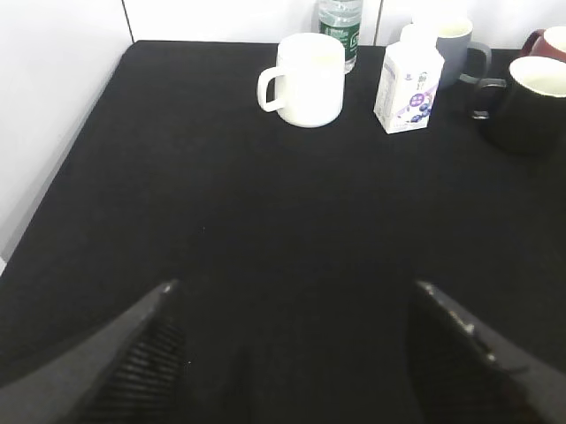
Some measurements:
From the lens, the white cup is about 0.494 metres away.
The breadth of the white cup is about 0.104 metres.
